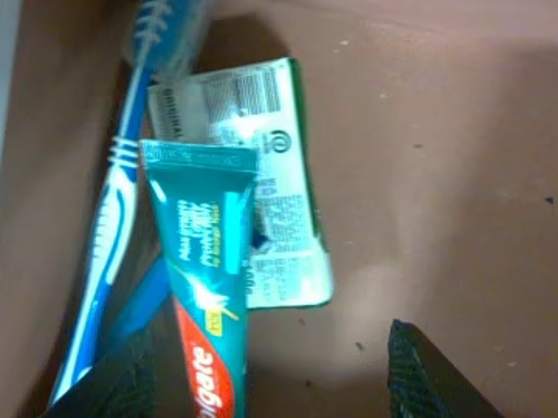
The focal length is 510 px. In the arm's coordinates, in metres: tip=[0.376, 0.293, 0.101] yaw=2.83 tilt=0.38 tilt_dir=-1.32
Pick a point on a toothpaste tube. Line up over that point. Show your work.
Toothpaste tube: at (202, 175)
Where the gripper would land: (301, 252)
Error right in the image: about -0.026 m
Error up in the image: about 0.028 m
Image right, in the arm's axes = (cos(yaw), sin(yaw)) = (cos(2.83), sin(2.83)) = (-0.952, 0.307)
Image up, in the arm's axes = (-sin(yaw), cos(yaw)) = (-0.307, -0.952)
Move = error right * image right + error up * image up = -0.026 * (-0.952, 0.307) + 0.028 * (-0.307, -0.952) = (0.016, -0.035) m
Target = tip + move = (0.376, 0.293) + (0.016, -0.035) = (0.392, 0.258) m
Distance to move = sqrt(0.016^2 + (-0.035)^2) = 0.038 m
Already lined up (within 0.02 m)? 0.038 >= 0.02, so no
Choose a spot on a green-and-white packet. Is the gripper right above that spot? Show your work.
Green-and-white packet: at (236, 106)
Where the gripper would land: (301, 252)
Error right in the image: about -0.022 m
Error up in the image: about 0.050 m
Image right, in the arm's axes = (cos(yaw), sin(yaw)) = (cos(2.83), sin(2.83)) = (-0.952, 0.307)
Image up, in the arm's axes = (-sin(yaw), cos(yaw)) = (-0.307, -0.952)
Move = error right * image right + error up * image up = -0.022 * (-0.952, 0.307) + 0.050 * (-0.307, -0.952) = (0.006, -0.054) m
Target = tip + move = (0.376, 0.293) + (0.006, -0.054) = (0.382, 0.239) m
Distance to move = sqrt(0.006^2 + (-0.054)^2) = 0.054 m
Lined up (within 0.02 m)? 0.054 >= 0.02, so no
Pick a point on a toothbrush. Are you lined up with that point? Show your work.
Toothbrush: at (171, 17)
Where the gripper would land: (301, 252)
Error right in the image: about -0.039 m
Error up in the image: about 0.076 m
Image right, in the arm's axes = (cos(yaw), sin(yaw)) = (cos(2.83), sin(2.83)) = (-0.952, 0.307)
Image up, in the arm's axes = (-sin(yaw), cos(yaw)) = (-0.307, -0.952)
Move = error right * image right + error up * image up = -0.039 * (-0.952, 0.307) + 0.076 * (-0.307, -0.952) = (0.014, -0.084) m
Target = tip + move = (0.376, 0.293) + (0.014, -0.084) = (0.390, 0.209) m
Distance to move = sqrt(0.014^2 + (-0.084)^2) = 0.085 m
Lined up (within 0.02 m)? 0.085 >= 0.02, so no
